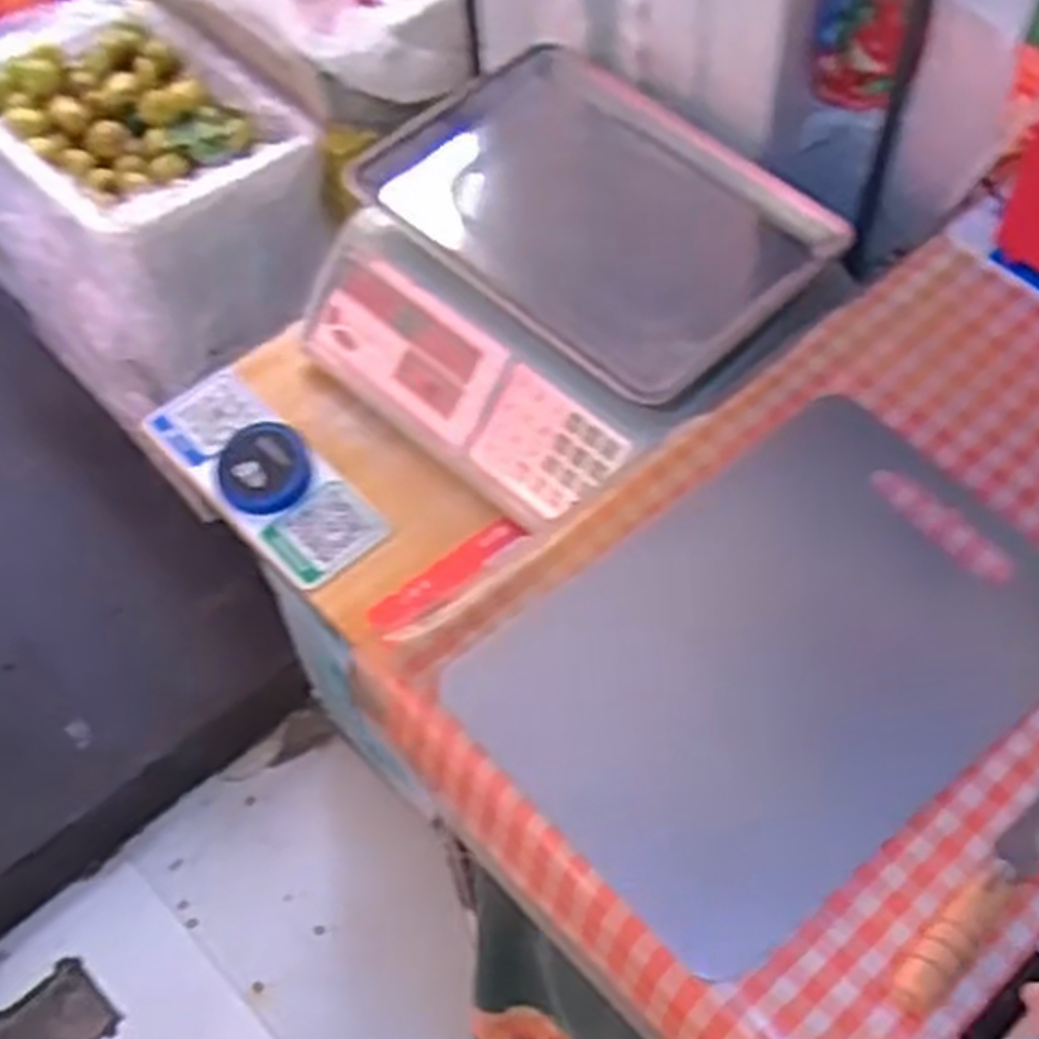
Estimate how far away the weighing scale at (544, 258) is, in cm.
98.1
